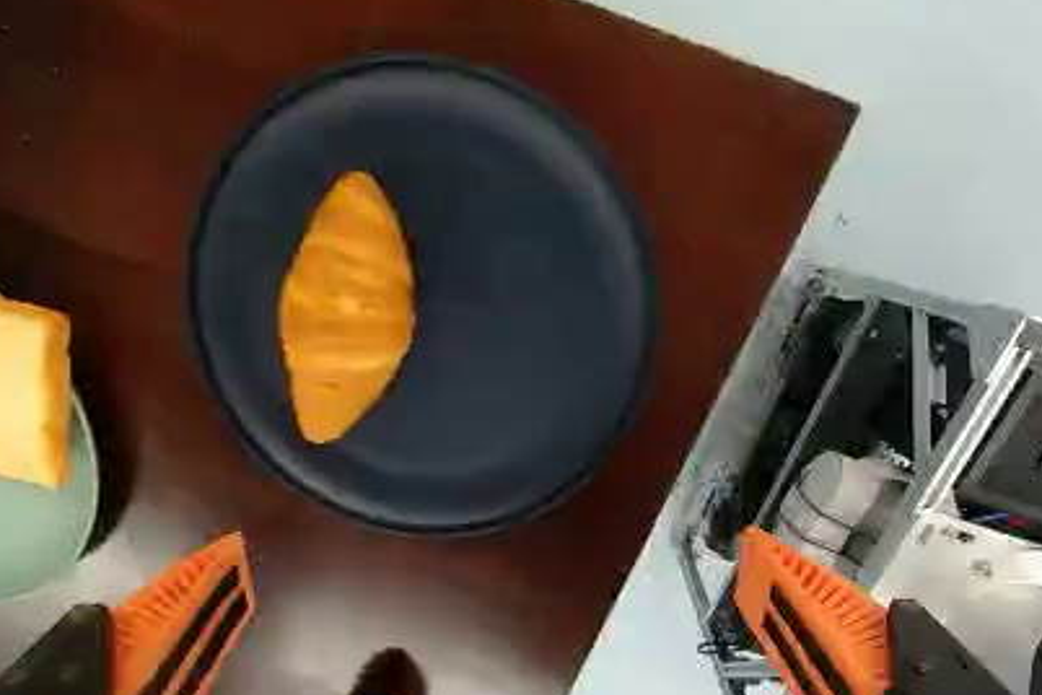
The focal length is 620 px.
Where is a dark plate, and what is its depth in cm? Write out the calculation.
Pixel: (511, 392)
Opposite edges: (210, 187), (636, 400)
Span in the image = √((636 - 210)² + (400 - 187)²) = 476 px
Actual span ≈ 25.1 cm
Depth = focal length × actual span / span in the image = 620 × 25.1 / 476 = 32.7 cm
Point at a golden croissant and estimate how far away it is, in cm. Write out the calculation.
Pixel: (346, 296)
Opposite edges: (335, 181), (355, 422)
Span in the image = √((355 - 335)² + (422 - 181)²) = 242 px
Actual span ≈ 12.1 cm
Depth = focal length × actual span / span in the image = 620 × 12.1 / 242 = 31.0 cm
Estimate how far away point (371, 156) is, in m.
0.315
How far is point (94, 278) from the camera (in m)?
0.362
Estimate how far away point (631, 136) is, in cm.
30.5
